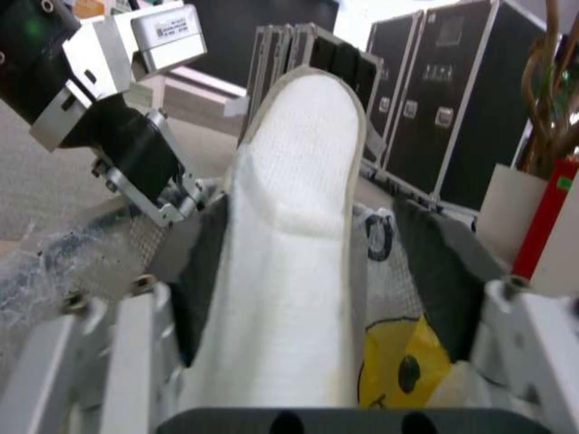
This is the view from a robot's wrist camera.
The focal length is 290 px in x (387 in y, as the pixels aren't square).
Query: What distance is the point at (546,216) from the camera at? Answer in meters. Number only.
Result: 1.42
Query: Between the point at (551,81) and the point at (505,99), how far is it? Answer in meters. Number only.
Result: 0.76
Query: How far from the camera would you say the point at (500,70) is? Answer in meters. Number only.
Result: 2.12
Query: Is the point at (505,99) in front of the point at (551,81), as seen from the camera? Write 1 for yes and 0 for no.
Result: 0
